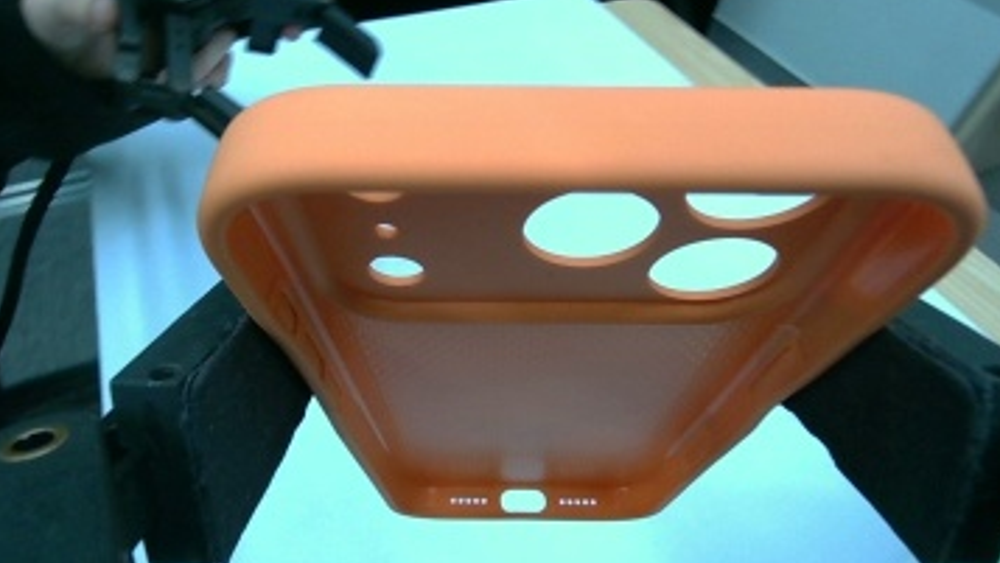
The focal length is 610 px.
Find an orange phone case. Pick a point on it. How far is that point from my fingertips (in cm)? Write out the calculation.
Where the fingertips would meet: pixel (540, 284), depth ≈ 11.2 cm
Orange phone case: pixel (586, 292), depth ≈ 7.8 cm
Forward = object depth - fingertip depth = 7.8 - 11.2 = -3.4 cm
Right of the fingertips ≈ 0.3 cm
Down from the fingertips ≈ -0.1 cm
Straight-line distance = √(forward² + right² + down²) = √((-3.4)² + 0.3² + (-0.1)²) = 3.4 cm
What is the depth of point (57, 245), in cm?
121.4
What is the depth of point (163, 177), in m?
0.439
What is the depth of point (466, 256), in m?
0.070
